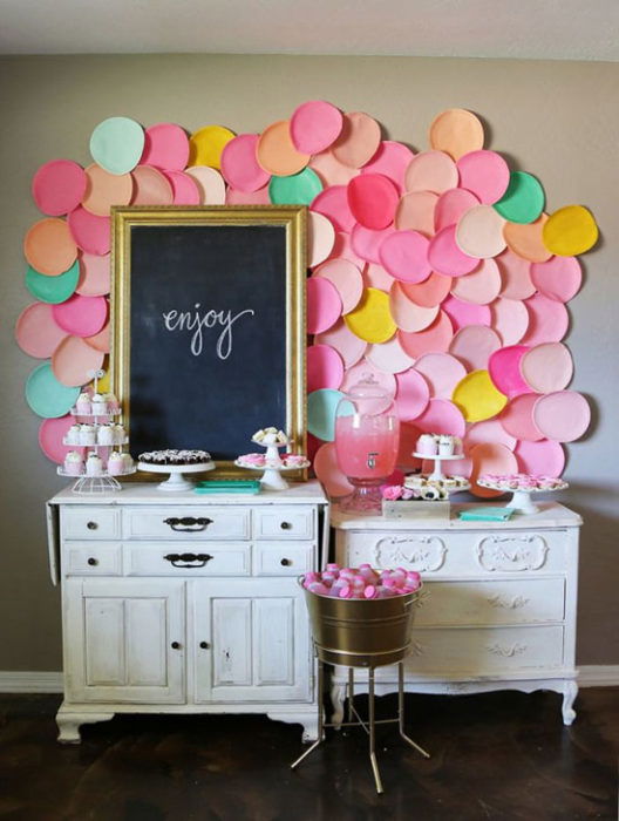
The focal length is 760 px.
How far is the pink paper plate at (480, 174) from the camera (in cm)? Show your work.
Edges: (484, 149), (484, 204)
True size ≈ 21.8 cm
Apparent size = 204 − 149 = 55 px
Distance = focal length × true size ÷ apparent size = 760 × 21.8 ÷ 55 = 301.2 cm
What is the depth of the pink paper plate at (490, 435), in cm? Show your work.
Edges: (465, 436), (517, 441)
True size ≈ 21.3 cm
Apparent size = √((517 − 465)² + (441 − 436)²) = 52 px
Distance = focal length × true size ÷ apparent size = 760 × 21.3 ÷ 52 = 311.3 cm
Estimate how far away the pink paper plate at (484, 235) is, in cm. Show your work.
Edges: (480, 204), (480, 260)
True size ≈ 22.1 cm
Apparent size = 260 − 204 = 56 px
Distance = focal length × true size ÷ apparent size = 760 × 22.1 ÷ 56 = 299.9 cm
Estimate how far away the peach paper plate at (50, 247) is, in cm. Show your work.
Edges: (50, 217), (50, 276)
True size ≈ 23.5 cm
Apparent size = 276 − 217 = 59 px
Distance = focal length × true size ÷ apparent size = 760 × 23.5 ÷ 59 = 302.7 cm
